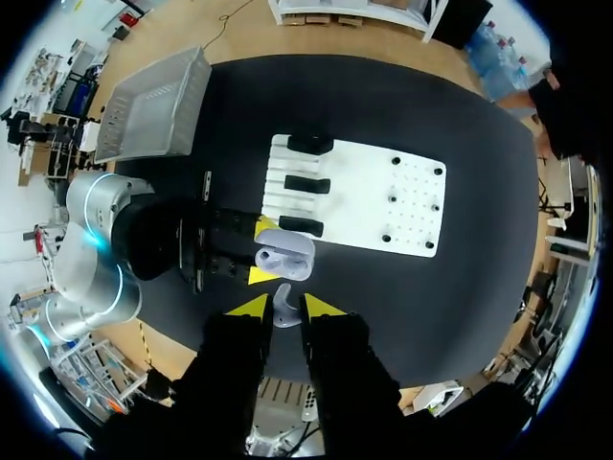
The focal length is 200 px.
distance from camera to the spot at pixel (397, 301)?
[a] 71 mm [b] 299 mm [c] 35 mm [d] 146 mm
b
what depth is the spot at pixel (208, 208) at
[a] 392 mm [b] 181 mm
b
Could you work out the distance between the spot at pixel (186, 179) and the spot at pixel (457, 180)?
[a] 307 mm [b] 115 mm [c] 187 mm [d] 502 mm
d
need distance the spot at pixel (197, 159) to the spot at pixel (361, 157)
[a] 436 mm [b] 195 mm [c] 292 mm
c
Does the spot at pixel (317, 275) fall at a range of less than 100 mm from the camera?
[a] No [b] Yes
a
Between the spot at pixel (397, 301) and the spot at pixel (317, 275), how far is it?
[a] 304 mm [b] 611 mm [c] 151 mm [d] 1227 mm
c
Give me the range from the camera to the spot at pixel (197, 159).
[a] 73 mm [b] 341 mm [c] 33 mm [d] 157 mm
b
What's the camera depth reading for the spot at pixel (361, 157)?
[a] 286 mm [b] 176 mm
a
